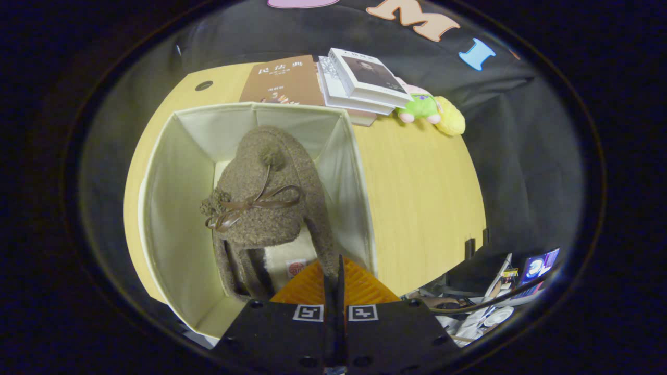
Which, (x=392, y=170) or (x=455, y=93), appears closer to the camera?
(x=392, y=170)

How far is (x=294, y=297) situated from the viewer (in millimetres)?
80

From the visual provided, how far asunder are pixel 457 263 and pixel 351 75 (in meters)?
0.634

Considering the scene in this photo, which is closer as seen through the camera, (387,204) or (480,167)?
(387,204)

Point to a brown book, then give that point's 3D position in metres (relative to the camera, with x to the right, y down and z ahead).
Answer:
[284,80], at (-0.118, -0.287, 0.283)

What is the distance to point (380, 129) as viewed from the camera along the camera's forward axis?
1.380 feet

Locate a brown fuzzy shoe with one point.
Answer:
(266, 203)

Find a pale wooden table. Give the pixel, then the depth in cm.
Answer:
(422, 198), 39.3 cm

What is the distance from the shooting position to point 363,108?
13.55 inches

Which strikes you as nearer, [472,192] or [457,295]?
[472,192]

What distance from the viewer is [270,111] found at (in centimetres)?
14.7

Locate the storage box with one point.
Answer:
[172,208]

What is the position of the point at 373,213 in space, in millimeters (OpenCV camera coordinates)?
(74, 45, 342)

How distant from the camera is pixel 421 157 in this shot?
44.1 cm

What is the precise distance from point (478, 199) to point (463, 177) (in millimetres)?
127

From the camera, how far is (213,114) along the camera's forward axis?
13.0cm

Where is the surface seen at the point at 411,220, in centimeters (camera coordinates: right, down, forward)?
(17.1, 7.0, 36.4)

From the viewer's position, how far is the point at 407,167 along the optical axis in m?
0.409

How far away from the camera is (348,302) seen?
7.7 centimetres

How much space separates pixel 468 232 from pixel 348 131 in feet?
1.775
